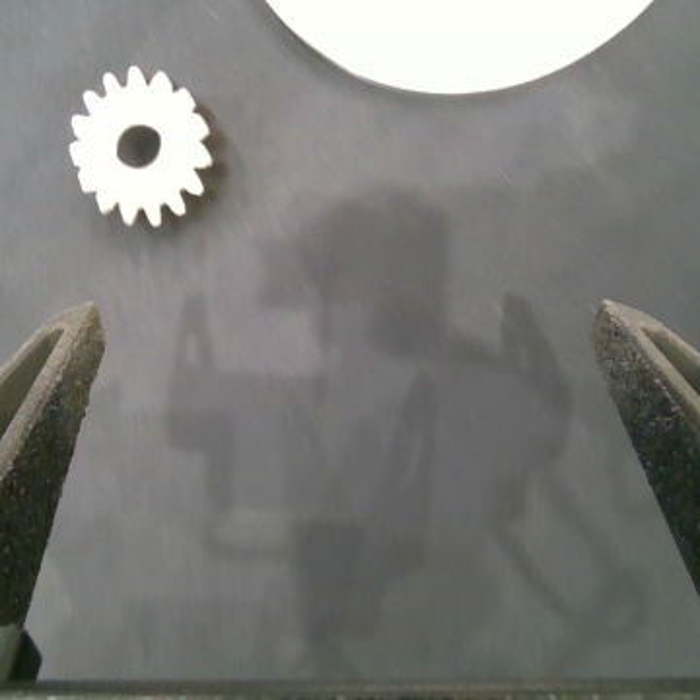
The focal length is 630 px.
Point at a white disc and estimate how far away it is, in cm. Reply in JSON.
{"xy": [442, 47], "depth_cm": 18.3}
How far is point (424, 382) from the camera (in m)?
0.207
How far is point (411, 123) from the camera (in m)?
0.194
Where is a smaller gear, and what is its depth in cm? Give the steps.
Position in the image: (139, 152)
Endpoints: (140, 70), (140, 209)
Size in pixels = 209 - 70 = 139 px
Real size ≈ 3.8 cm
Distance = focal length * real size / size in pixels = 630 * 3.8 / 139 = 17.2 cm
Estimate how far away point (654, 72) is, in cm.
18.1
